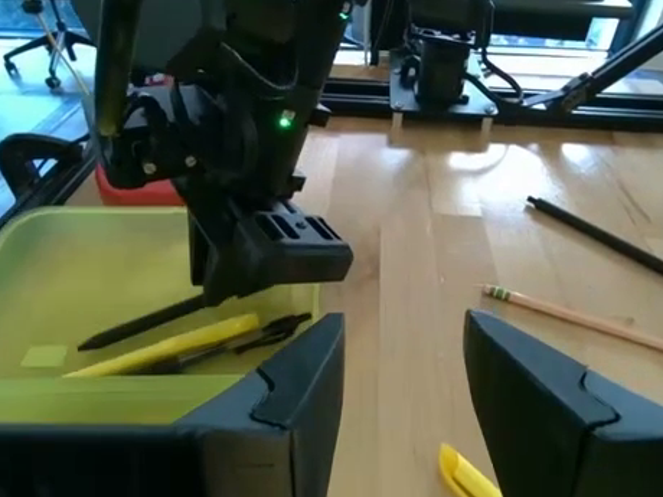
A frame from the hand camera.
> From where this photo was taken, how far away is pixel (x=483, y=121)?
54.4cm.
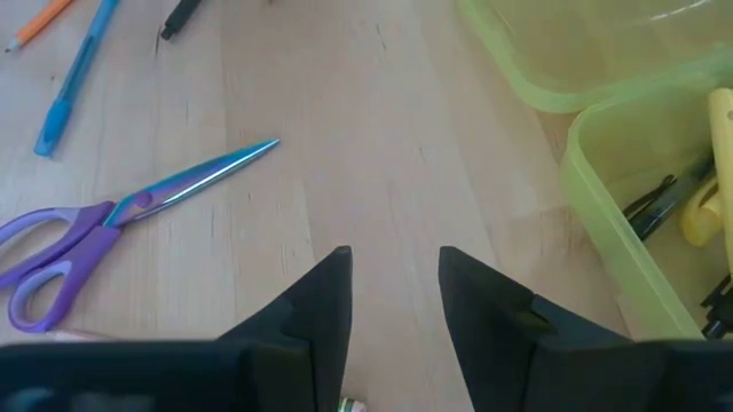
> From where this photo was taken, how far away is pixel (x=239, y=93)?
24.7cm.
